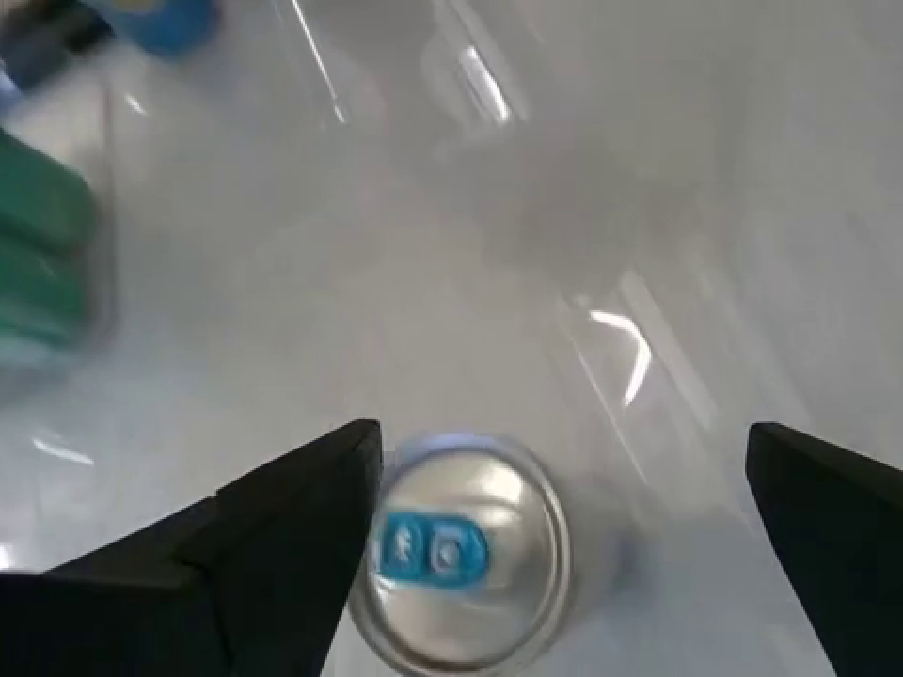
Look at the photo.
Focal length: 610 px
The left-right offset of the blue can at 166,27 with respect to the end effector is 24 centimeters left.
Moving straight along its axis, the tool tip reaches the level of the blue can at 166,27 after 34 centimeters.
